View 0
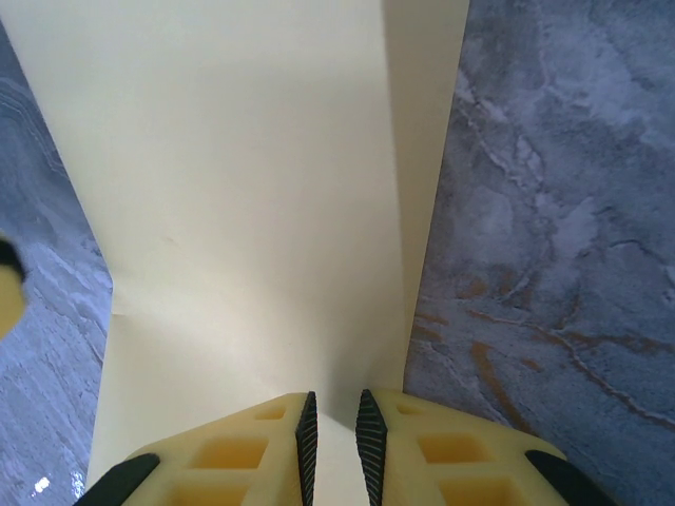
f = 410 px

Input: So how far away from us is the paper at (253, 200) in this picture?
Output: approx. 96 mm
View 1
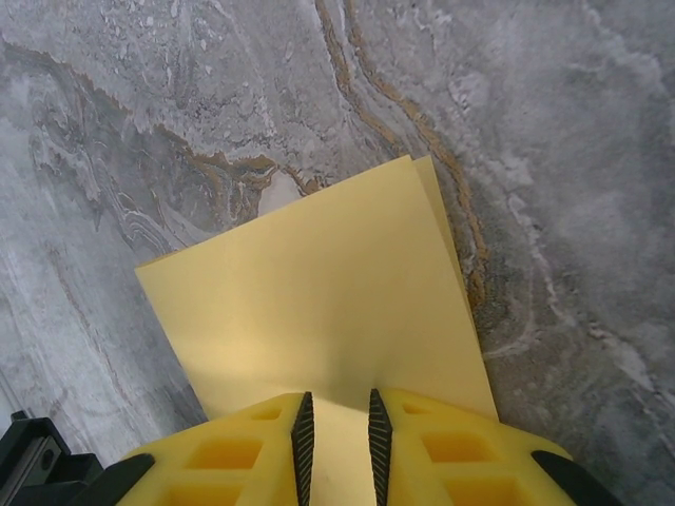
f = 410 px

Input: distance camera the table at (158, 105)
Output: approx. 136 mm
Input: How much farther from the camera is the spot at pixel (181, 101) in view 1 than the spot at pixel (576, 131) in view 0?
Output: 63 mm
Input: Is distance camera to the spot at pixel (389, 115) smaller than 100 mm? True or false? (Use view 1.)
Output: true
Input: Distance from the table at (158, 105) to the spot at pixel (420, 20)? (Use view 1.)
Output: approx. 99 mm
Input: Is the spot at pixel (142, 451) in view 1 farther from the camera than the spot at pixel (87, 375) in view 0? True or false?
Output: false
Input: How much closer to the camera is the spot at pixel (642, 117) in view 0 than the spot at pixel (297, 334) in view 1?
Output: 39 mm
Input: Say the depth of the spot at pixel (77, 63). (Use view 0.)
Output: approx. 120 mm
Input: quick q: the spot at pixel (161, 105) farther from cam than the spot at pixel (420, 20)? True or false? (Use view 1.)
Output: true
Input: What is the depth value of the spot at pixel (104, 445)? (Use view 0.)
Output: approx. 156 mm
